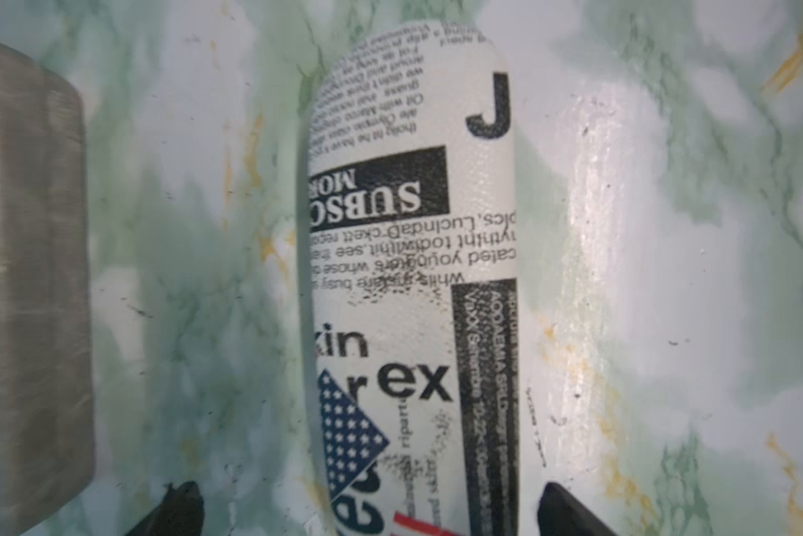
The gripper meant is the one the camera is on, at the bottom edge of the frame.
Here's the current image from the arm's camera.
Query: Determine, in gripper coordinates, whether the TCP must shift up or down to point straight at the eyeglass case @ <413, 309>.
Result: up
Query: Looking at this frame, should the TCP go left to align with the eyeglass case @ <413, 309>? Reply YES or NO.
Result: NO
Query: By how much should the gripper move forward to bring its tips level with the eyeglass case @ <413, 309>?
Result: approx. 21 millimeters
